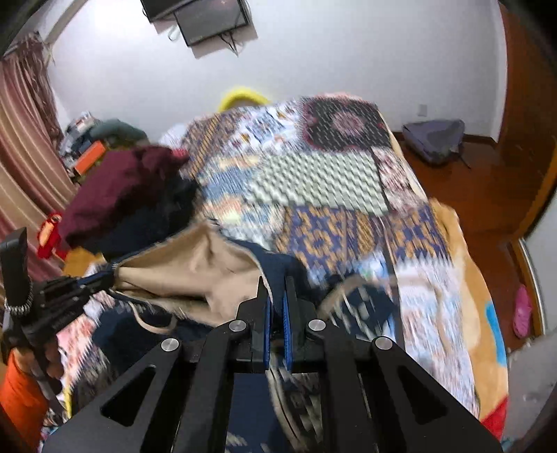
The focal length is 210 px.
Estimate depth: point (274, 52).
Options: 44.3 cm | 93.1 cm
93.1 cm
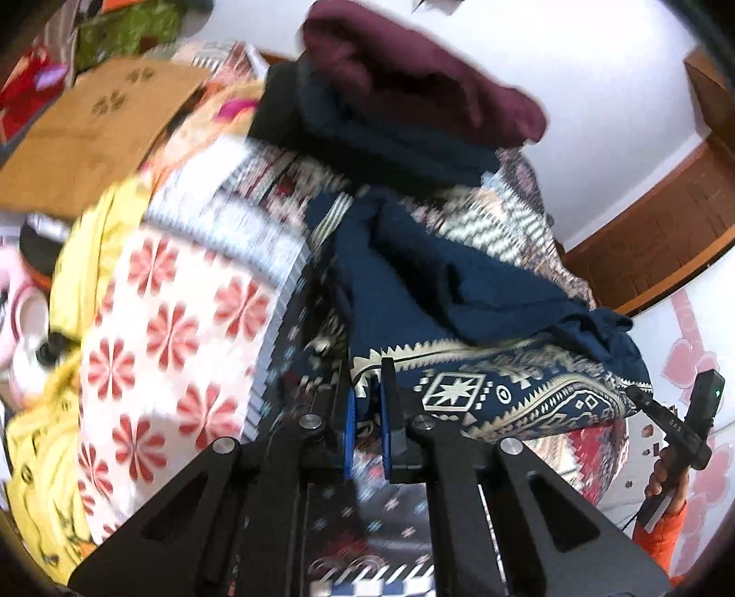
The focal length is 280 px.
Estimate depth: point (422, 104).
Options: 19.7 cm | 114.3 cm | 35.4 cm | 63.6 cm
19.7 cm
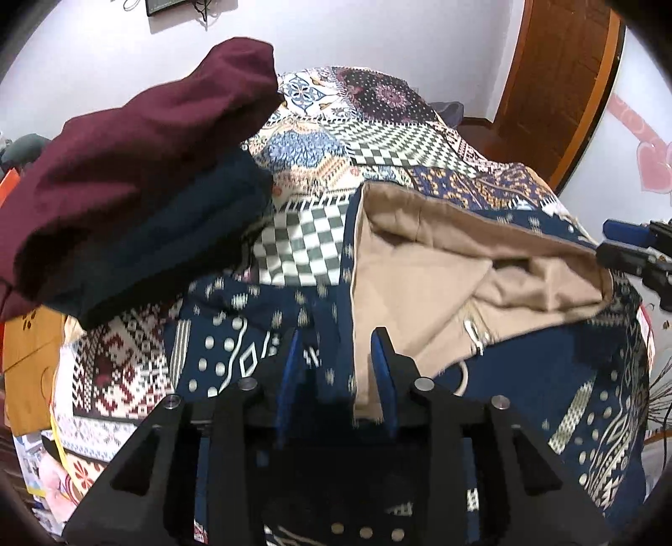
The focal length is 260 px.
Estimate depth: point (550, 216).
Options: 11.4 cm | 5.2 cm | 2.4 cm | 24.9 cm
24.9 cm
